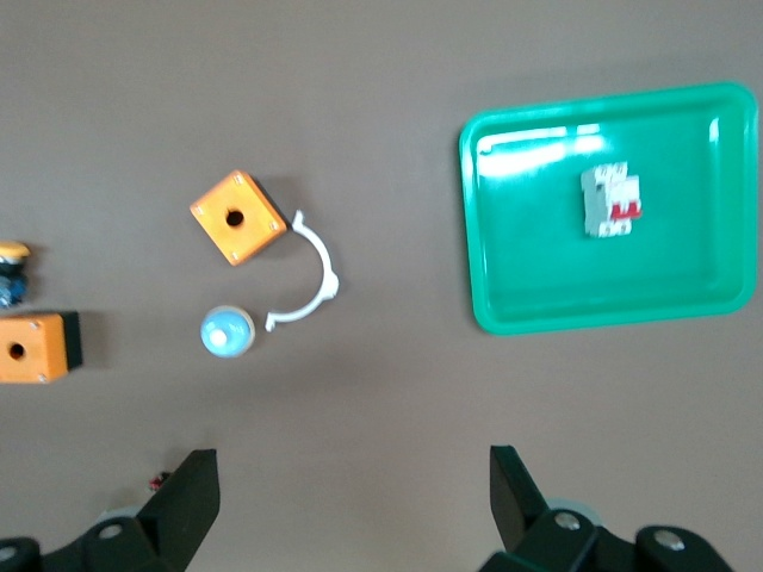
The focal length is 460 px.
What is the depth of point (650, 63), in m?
0.532
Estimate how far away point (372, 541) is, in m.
0.638
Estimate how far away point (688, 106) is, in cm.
52.5
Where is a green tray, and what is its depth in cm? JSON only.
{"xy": [544, 277], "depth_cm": 57.4}
